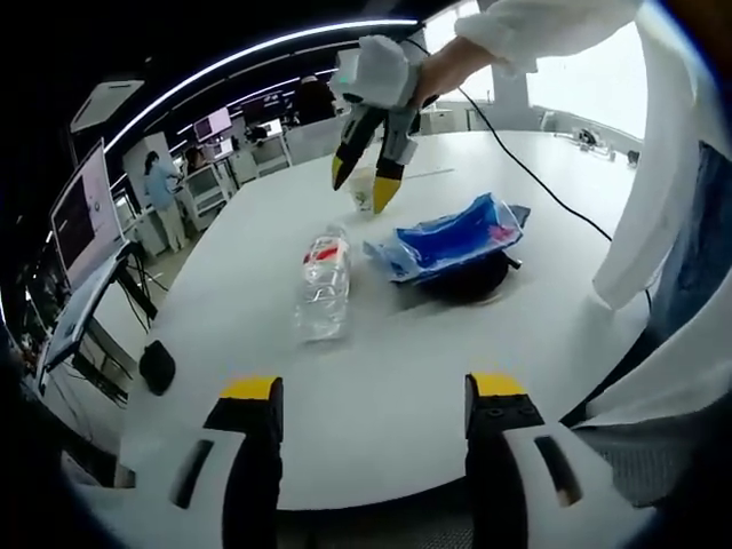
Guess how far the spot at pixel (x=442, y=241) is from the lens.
25.7 centimeters
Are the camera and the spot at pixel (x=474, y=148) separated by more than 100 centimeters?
no
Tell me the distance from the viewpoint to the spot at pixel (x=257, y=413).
7.2 centimeters
